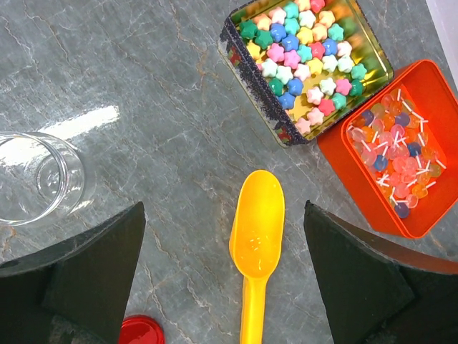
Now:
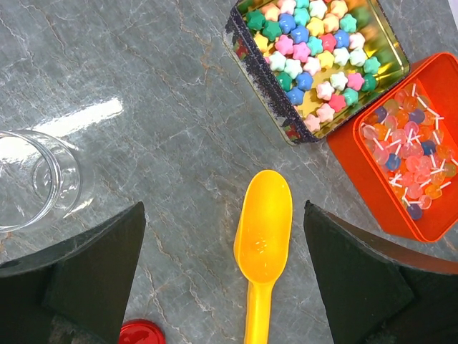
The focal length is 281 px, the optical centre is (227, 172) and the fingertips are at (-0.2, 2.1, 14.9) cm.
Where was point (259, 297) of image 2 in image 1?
[253, 292]
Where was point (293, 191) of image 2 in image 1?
[285, 191]
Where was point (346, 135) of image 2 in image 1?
[335, 137]
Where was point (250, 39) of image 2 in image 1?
[243, 47]
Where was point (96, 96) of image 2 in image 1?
[97, 101]
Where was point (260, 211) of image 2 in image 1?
[253, 209]
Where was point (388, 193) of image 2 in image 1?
[375, 192]
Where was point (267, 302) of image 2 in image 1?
[261, 297]
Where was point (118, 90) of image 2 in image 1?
[118, 95]
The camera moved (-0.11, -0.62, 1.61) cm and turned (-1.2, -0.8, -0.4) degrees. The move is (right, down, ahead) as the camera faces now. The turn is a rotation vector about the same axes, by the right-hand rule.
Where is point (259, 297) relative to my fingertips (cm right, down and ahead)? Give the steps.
Same point in image 1: (253, 292)
Lens distortion: small
Corrected for the turn = (253, 292) rotated by (1.2, 0.8, 0.4) degrees = (256, 285)
Shift in y = 285 - 297 = -12 px
Pixels from centre = 285 - 172 = 113 px
Depth = (focal length × move down - pixels from centre × move ahead) / shift = (281 × (-0.62) - 113 × 1.61) / (-12) = (-174.22 - 181.93) / (-12) = -356.15 / (-12) = 29.7 cm
Right of the camera = (x - centre x) × depth / focal length = (259 - 227) × 29.7 / 281 = 3.4 cm
Down from the camera = (y - centre y) × depth / focal length = (297 - 172) × 29.7 / 281 = 13.2 cm
From the fingertips = (right, down, depth) - fingertips = (3.4, 13.2, 29.7) - (-0.2, 2.1, 14.9) = (3.6, 11.1, 14.8) cm
Between the fingers? no
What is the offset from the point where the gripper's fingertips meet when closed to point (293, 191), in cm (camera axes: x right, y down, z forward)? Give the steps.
Same point in image 1: (285, 191)
Lens distortion: small
Corrected for the turn = (285, 191) rotated by (1.2, 0.8, 0.4) degrees = (289, 186)
Shift in y = 186 - 191 = -5 px, too small to triangulate
Depth by eye ≈ 35.5 cm
Right of the camera = (x - centre x) × depth / focal length = (293 - 227) × 35.5 / 281 = 8.3 cm
Down from the camera = (y - centre y) × depth / focal length = (191 - 172) × 35.5 / 281 = 2.4 cm
From the fingertips = (right, down, depth) - fingertips = (8.3, 2.4, 35.5) - (-0.2, 2.1, 14.9) = (8.5, 0.3, 20.6) cm
Between the fingers? no
